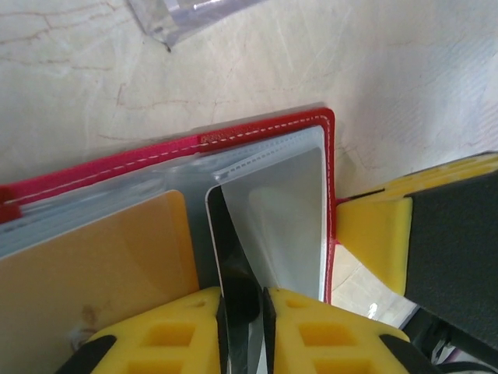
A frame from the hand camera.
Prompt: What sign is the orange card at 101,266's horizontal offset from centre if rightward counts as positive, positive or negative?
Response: Negative.

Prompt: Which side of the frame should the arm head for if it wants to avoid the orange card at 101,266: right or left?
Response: Right.

